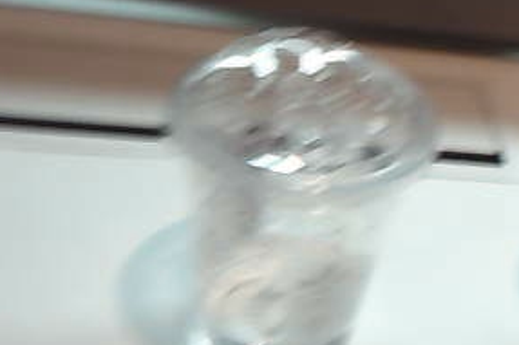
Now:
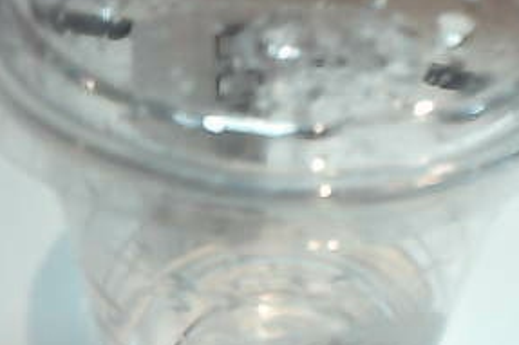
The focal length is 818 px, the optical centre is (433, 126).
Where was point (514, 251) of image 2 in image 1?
[400, 251]
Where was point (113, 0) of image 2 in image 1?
[228, 121]
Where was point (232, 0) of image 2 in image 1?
[277, 118]
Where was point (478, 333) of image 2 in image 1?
[383, 295]
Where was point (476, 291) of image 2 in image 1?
[380, 273]
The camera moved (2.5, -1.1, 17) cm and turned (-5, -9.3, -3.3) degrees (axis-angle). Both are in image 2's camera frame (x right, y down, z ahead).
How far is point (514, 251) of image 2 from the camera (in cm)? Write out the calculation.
In image 1: (400, 251)
Lens distortion: small
With the camera's turn undone = (400, 251) rotated by (5, 9.3, 3.3) degrees = (528, 181)
Shift in y = 181 - 251 = -70 px
Pixels from centre = 181 - 126 = 55 px
Depth = (focal length × move down - pixels from centre × move ahead) / shift = (818 × (-1.1) - 55 × 17) / (-70) = (-899.8 - 935) / (-70) = -1834.8 / (-70) = 26.2 cm
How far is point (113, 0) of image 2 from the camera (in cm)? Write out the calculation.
In image 1: (228, 121)
Lens distortion: small
With the camera's turn undone = (228, 121) rotated by (5, 9.3, 3.3) degrees = (367, 43)
Shift in x = 367 - 113 = 254 px
Pixels from centre = 367 - 433 = -66 px
Depth = (focal length × move right - pixels from centre × move ahead) / shift = (818 × 2.5 - (-66) × 17) / 254 = (2045 - (-1122)) / 254 = 3167 / 254 = 12.5 cm
